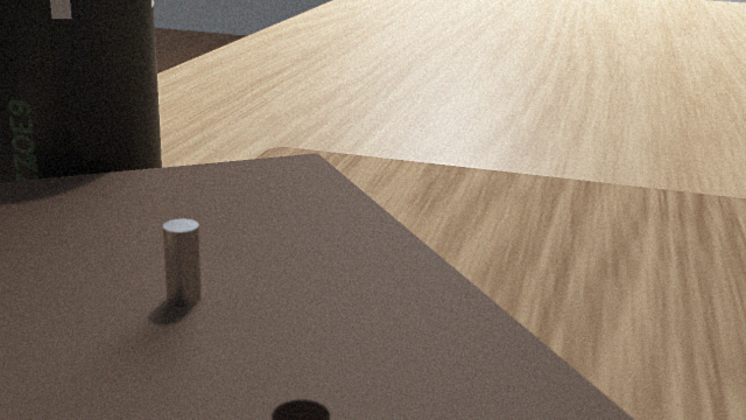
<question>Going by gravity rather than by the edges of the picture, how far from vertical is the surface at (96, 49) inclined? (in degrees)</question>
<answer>about 0 degrees</answer>
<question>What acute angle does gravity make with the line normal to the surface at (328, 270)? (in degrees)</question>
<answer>about 0 degrees</answer>
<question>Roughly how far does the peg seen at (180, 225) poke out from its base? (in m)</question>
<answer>about 0.021 metres</answer>
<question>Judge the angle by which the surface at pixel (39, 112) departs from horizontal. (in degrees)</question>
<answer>about 90 degrees</answer>
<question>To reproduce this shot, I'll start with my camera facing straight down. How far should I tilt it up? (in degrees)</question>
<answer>about 69 degrees</answer>
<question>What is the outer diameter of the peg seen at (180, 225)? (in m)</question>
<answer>about 0.009 metres</answer>
